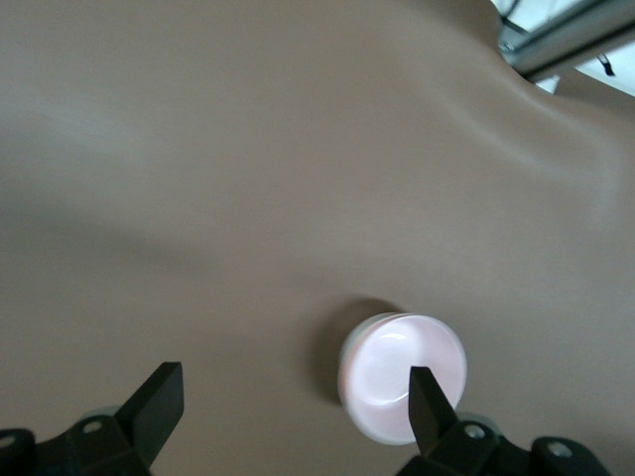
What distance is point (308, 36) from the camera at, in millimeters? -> 357 mm from the camera.
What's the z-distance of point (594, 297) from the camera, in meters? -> Maybe 0.435 m.
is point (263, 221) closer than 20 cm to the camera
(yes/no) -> No.
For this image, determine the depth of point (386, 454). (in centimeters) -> Roughly 39.4 cm.
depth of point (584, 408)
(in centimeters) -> Approximately 44.1 cm.
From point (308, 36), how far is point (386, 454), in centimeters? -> I get 42.1 cm.
